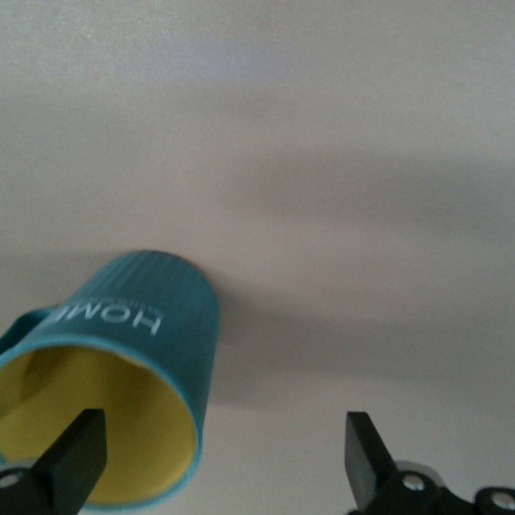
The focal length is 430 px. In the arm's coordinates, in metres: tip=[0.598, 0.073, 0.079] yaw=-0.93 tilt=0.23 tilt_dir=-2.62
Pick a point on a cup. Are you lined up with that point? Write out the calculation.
Cup: pixel (126, 348)
Where the gripper would land: (241, 323)
Offset right in the picture: about -0.033 m
Offset up in the picture: about 0.037 m (measured parallel to the ground, though from here the point appears below the landing spot)
Picture right, in the arm's axes = (cos(yaw), sin(yaw)) = (cos(-0.93), sin(-0.93)) = (0.598, -0.802)
Picture up, in the arm's axes = (-sin(yaw), cos(yaw)) = (0.802, 0.598)
Move = offset right * picture right + offset up * picture up = -0.033 * (0.598, -0.802) + 0.037 * (0.802, 0.598) = (0.010, 0.049) m
New position = tip + move = (0.598, 0.073) + (0.010, 0.049) = (0.608, 0.122) m
Length of the move = sqrt(0.010^2 + 0.049^2) = 0.050 m
Lined up (within 0.02 m)? 0.050 >= 0.02, so no
